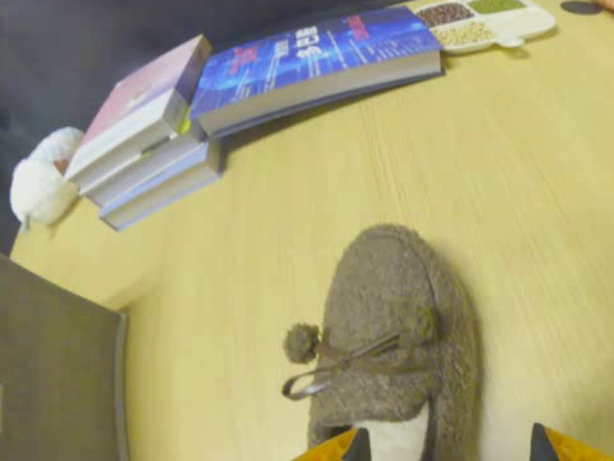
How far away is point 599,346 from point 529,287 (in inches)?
2.44

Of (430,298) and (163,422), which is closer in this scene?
(430,298)

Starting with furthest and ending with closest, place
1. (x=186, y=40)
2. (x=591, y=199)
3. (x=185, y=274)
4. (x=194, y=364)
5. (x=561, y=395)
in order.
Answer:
(x=186, y=40) > (x=185, y=274) > (x=194, y=364) > (x=591, y=199) > (x=561, y=395)

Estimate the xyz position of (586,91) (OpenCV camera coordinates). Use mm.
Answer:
(243, -162, 314)

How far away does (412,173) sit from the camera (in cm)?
33.3

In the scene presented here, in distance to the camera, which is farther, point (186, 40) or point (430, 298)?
point (186, 40)

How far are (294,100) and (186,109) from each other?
125 millimetres

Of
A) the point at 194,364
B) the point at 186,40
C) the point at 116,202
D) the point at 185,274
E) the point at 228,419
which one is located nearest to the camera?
the point at 228,419

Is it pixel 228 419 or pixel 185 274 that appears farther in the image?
pixel 185 274

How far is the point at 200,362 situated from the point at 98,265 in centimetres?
24.3

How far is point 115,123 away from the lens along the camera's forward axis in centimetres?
45.9

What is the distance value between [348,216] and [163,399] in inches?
9.21

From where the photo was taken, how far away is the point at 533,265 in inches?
9.40

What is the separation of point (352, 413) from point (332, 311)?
2.57 inches

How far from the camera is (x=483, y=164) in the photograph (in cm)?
30.7

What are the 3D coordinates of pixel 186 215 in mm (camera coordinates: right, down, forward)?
(-130, -21, 440)

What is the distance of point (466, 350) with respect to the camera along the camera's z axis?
0.614 ft

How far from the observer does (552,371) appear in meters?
0.194

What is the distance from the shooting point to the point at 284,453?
24.5 cm

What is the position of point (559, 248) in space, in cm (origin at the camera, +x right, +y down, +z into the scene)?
(16.0, 1.0, 23.7)

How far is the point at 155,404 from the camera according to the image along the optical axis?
0.321 metres

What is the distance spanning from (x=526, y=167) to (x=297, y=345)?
22.5cm

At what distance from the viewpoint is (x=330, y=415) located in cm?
17.5
